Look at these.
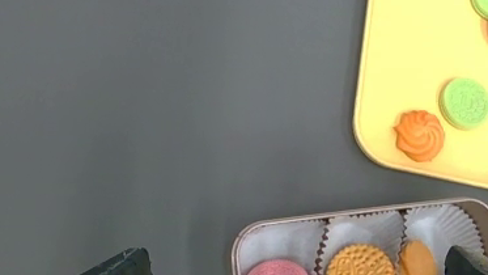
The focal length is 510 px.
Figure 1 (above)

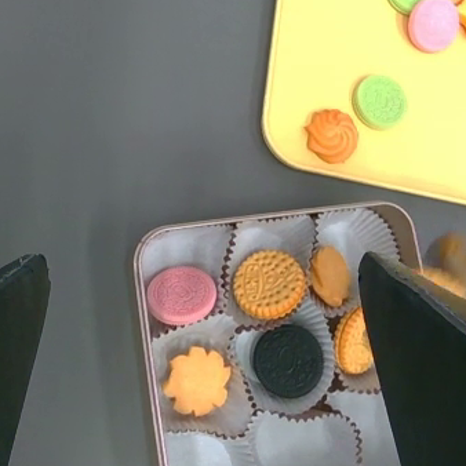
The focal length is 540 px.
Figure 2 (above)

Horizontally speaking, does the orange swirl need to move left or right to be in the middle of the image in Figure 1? Left
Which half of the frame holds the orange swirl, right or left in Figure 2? Right
